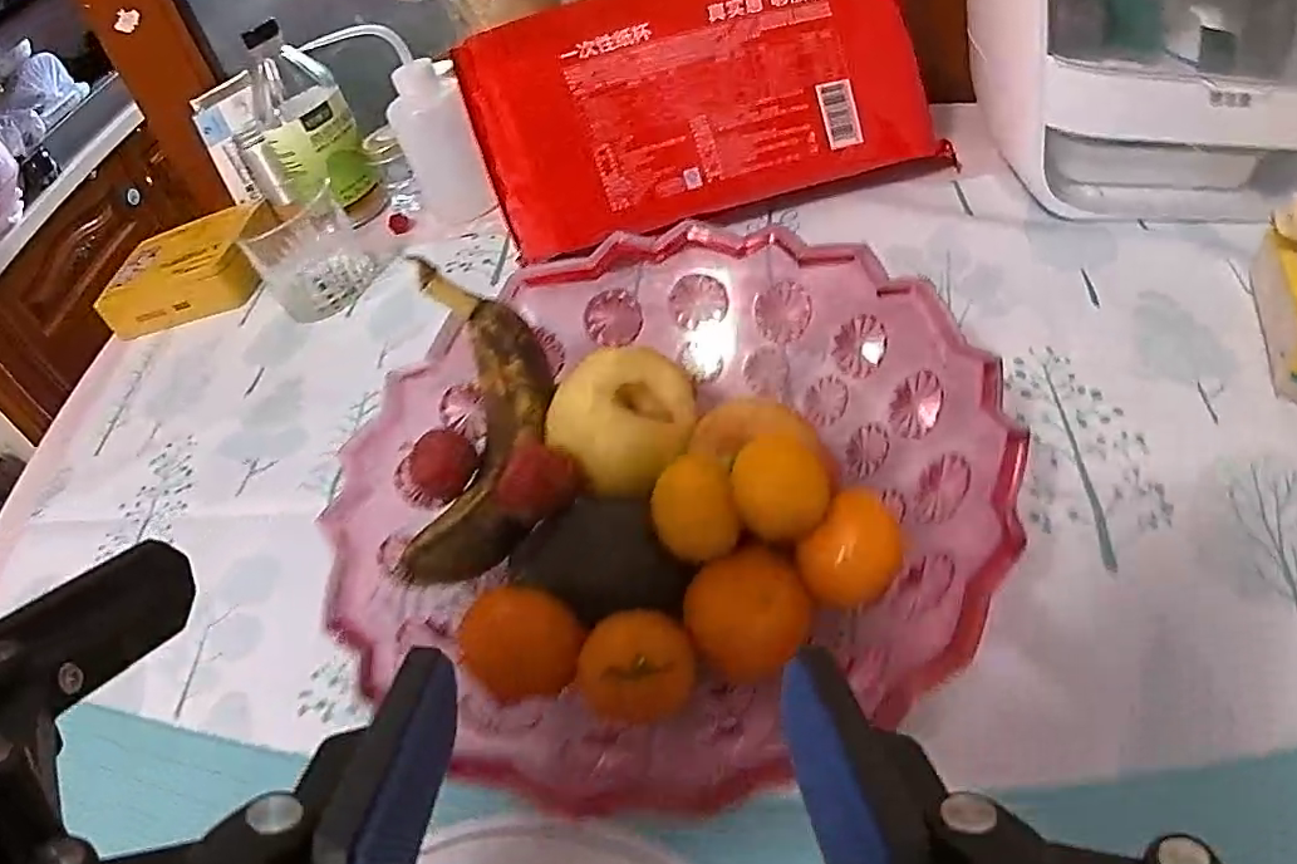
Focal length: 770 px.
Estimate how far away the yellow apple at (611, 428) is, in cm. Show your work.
Actual size ≈ 6.3 cm
Endpoints: (576, 464), (677, 363)
Size in the image = √((677 − 576)² + (464 − 363)²) = 143 px
Depth = focal length × actual size / size in the image = 770 × 6.3 / 143 = 33.9 cm
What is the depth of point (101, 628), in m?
0.105
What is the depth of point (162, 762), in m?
0.330
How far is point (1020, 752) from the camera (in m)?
0.243
